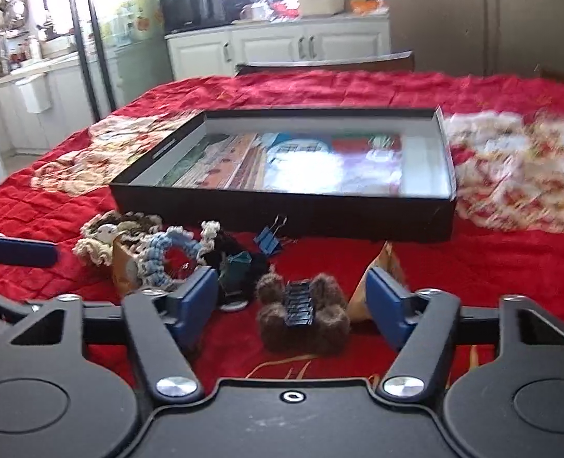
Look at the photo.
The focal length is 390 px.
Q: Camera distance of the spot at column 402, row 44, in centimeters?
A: 136.0 centimeters
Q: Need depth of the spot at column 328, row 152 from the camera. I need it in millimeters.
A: 433 millimeters
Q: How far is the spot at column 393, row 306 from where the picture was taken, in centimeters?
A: 9.7 centimeters
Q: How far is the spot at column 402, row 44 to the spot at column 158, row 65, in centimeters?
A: 155.8 centimeters
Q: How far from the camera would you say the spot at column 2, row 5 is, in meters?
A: 2.652 meters
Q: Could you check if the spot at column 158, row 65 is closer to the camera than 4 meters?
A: Yes
